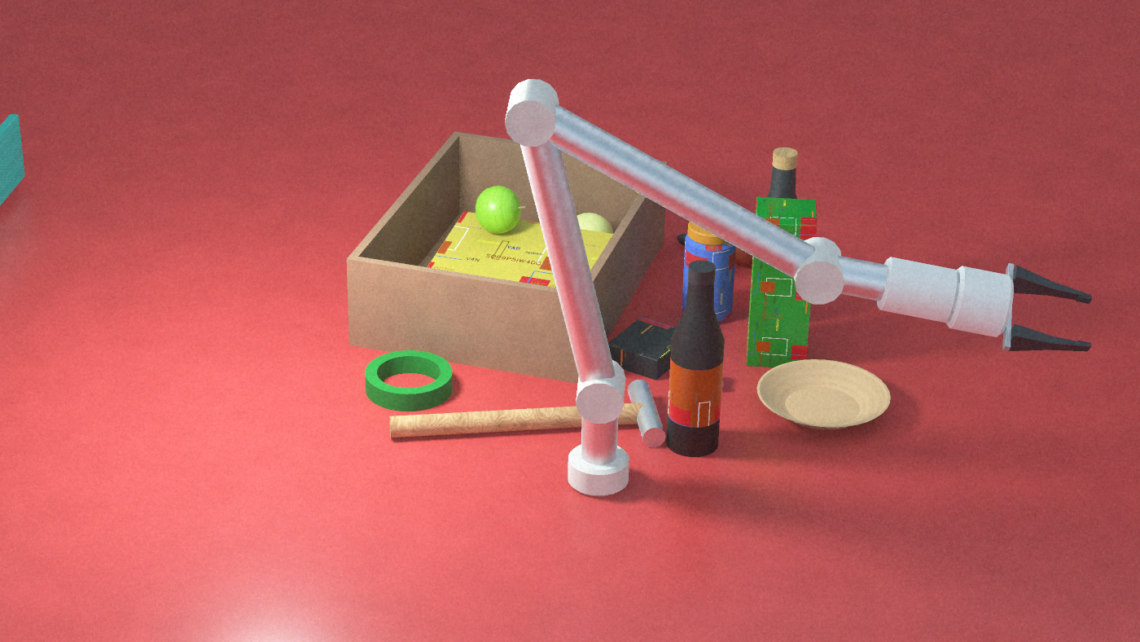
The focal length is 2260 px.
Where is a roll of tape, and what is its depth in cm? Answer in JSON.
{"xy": [409, 395], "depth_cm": 265.9}
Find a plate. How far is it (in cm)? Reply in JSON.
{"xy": [823, 393], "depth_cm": 271.7}
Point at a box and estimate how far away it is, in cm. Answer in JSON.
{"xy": [777, 291], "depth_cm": 272.7}
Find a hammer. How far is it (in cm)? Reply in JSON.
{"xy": [532, 419], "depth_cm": 262.2}
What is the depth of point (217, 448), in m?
2.59
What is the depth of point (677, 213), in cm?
236.4
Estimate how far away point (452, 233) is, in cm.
293.0
